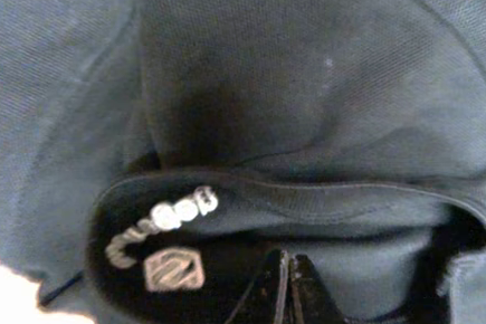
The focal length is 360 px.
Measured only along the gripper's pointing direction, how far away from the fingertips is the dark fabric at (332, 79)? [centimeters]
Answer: About 4.1 cm, forward only.
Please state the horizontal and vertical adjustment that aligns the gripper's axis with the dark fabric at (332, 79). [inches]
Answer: In the tool frame, pointing the fingers straight at the dark fabric at (332, 79) calls for a shift of 0.5 in right and 1.5 in up.
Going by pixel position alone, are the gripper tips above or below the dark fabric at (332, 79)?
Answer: In the picture, the gripper tips are below the dark fabric at (332, 79).
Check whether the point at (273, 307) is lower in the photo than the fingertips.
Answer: Yes.
